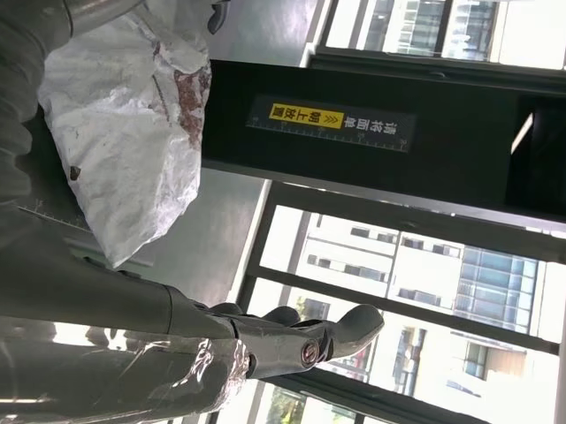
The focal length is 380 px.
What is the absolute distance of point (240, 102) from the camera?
505mm

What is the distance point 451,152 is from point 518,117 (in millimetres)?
81

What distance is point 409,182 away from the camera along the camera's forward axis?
422 millimetres

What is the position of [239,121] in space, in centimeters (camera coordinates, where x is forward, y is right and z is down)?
(49.8, -5.7, -11.8)

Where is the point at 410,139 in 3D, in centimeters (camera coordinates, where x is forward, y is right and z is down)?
(43.5, 14.6, -8.3)

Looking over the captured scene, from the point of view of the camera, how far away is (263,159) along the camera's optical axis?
473mm

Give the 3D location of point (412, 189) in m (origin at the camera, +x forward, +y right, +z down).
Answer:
(0.419, 0.143, -0.025)

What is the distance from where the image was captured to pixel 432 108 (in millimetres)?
438

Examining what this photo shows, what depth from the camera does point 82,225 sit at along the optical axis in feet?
1.28

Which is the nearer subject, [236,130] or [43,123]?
[43,123]

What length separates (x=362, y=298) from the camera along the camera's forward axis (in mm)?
2620

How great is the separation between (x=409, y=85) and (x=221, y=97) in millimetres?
242

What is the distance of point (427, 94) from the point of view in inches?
17.49

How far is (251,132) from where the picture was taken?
488 millimetres

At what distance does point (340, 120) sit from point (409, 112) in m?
0.08

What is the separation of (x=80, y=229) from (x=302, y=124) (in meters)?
0.28

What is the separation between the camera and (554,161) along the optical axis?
392 millimetres

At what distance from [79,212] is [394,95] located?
0.37m

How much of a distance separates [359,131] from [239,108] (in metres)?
0.16
